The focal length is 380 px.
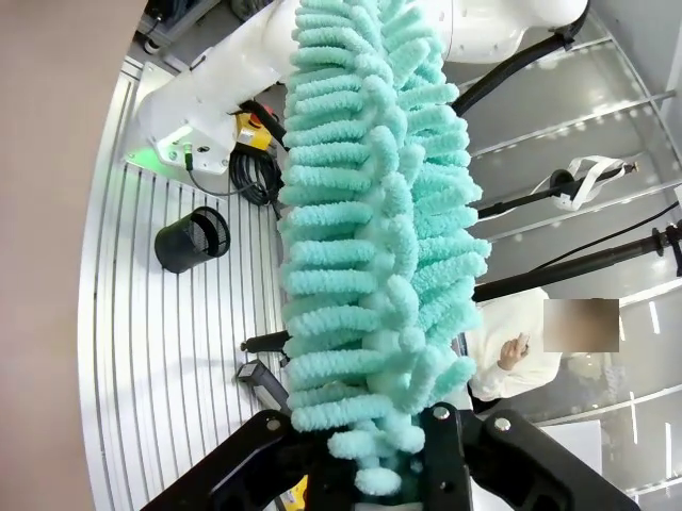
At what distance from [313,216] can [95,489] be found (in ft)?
1.28

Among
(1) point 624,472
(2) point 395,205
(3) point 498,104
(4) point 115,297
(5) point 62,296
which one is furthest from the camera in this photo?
(3) point 498,104

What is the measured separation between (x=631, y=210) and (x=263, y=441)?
3.13 meters

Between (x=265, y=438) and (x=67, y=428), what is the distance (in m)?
0.32

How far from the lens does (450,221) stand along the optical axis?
112 mm

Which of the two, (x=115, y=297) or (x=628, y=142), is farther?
(x=628, y=142)

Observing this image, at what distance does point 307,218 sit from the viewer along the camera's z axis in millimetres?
102

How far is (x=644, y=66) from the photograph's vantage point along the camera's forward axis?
2.13 m

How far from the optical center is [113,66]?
0.43 metres

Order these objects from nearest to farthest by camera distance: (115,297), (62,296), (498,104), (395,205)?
1. (395,205)
2. (62,296)
3. (115,297)
4. (498,104)

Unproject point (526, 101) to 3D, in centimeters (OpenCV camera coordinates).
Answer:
(141.6, -138.2, 262.5)

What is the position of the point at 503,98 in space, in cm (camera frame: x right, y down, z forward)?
(124.1, -142.0, 269.8)

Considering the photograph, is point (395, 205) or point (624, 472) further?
point (624, 472)

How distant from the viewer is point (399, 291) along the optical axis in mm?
95

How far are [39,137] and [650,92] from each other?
3658 mm

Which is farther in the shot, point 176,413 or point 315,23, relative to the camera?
point 176,413

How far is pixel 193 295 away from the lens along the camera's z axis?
19.96 inches

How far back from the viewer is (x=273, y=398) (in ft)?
1.78

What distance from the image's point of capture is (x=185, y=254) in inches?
17.69

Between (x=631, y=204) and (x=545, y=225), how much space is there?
29.07 inches

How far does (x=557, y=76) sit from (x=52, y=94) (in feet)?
10.90

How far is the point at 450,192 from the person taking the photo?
0.11 m

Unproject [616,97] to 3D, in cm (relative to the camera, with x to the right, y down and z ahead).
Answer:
(215.9, -143.6, 233.8)
